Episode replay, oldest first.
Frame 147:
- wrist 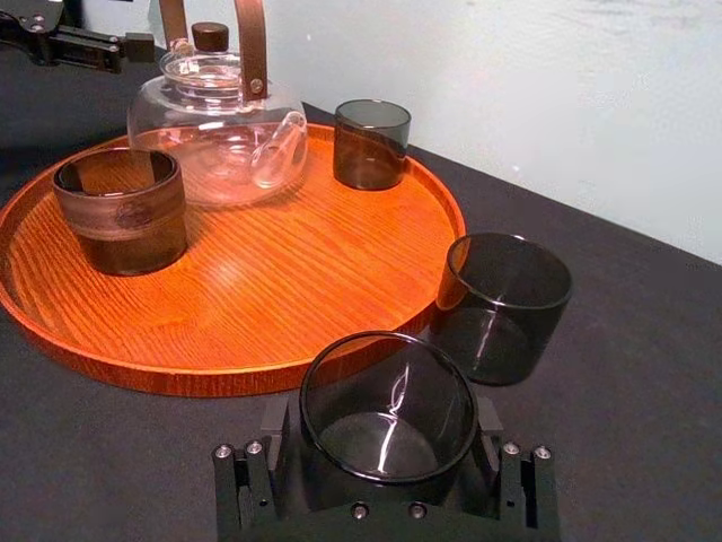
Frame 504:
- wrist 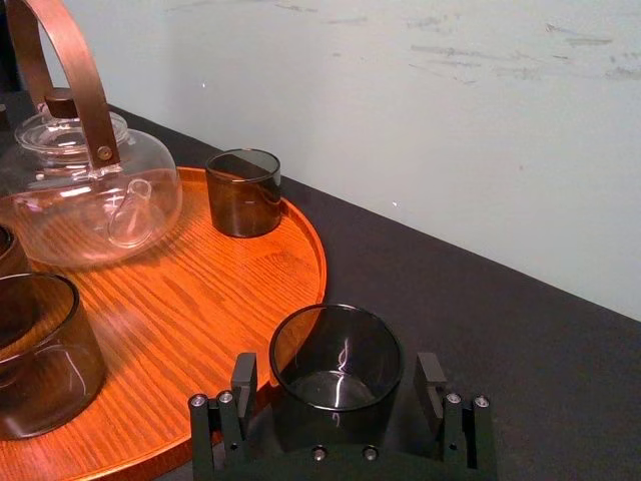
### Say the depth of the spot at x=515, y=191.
32.2 cm, roughly.

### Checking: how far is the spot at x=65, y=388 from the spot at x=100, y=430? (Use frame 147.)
About 3.5 cm.

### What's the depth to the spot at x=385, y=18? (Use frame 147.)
Approximately 45.2 cm.

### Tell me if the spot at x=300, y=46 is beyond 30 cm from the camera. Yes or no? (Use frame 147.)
yes

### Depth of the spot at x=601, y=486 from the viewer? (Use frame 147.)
Estimated at 19.9 cm.

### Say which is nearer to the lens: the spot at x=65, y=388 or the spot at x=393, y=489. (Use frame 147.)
The spot at x=393, y=489 is closer.

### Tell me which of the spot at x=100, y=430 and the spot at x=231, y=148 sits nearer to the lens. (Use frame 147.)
The spot at x=100, y=430, I think.

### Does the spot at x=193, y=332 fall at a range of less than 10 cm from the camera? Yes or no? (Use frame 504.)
no

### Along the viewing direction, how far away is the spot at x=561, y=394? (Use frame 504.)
24.2 cm or so.

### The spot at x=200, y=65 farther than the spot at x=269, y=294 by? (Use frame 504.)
18.9 cm, approximately.

